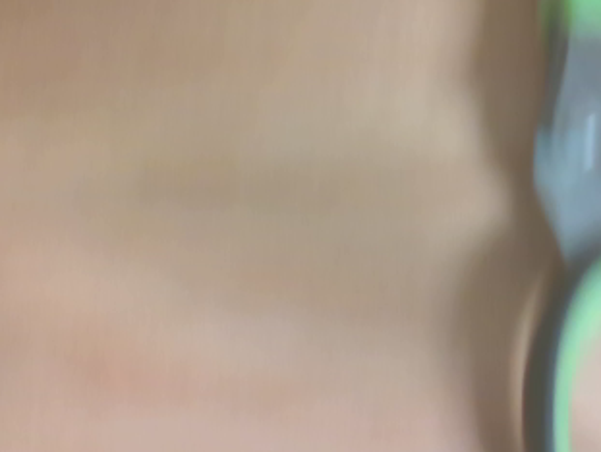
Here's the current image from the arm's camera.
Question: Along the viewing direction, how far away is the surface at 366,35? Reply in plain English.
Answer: The range from the camera to the surface at 366,35 is 8.5 inches.

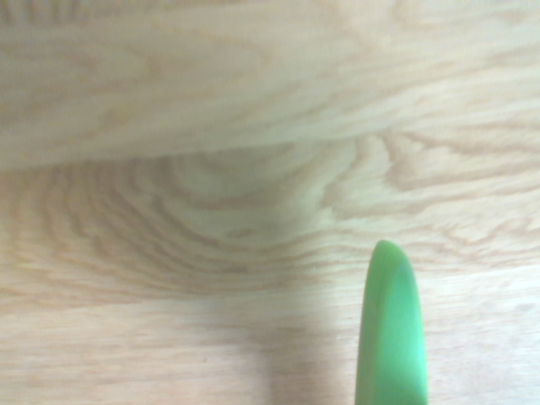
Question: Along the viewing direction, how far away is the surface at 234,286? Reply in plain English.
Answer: The range from the camera to the surface at 234,286 is 7.0 inches.

